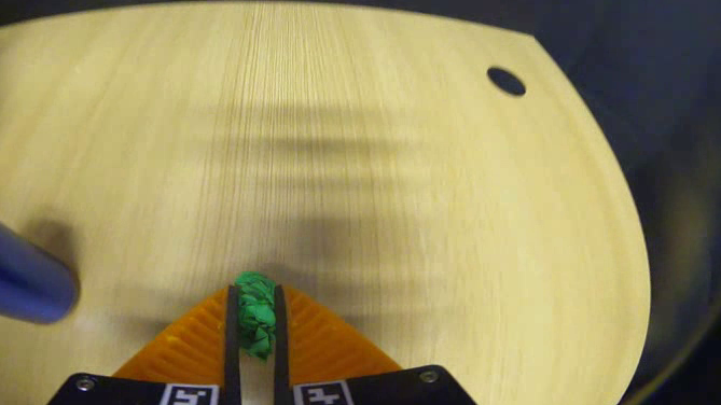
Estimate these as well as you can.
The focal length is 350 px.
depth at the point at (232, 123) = 0.262 m
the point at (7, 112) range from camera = 0.202 m
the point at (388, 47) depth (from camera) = 0.358 m
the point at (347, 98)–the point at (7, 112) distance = 0.357 m
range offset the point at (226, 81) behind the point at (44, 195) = 0.096 m
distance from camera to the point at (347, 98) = 0.303 m
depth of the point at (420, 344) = 0.218 m
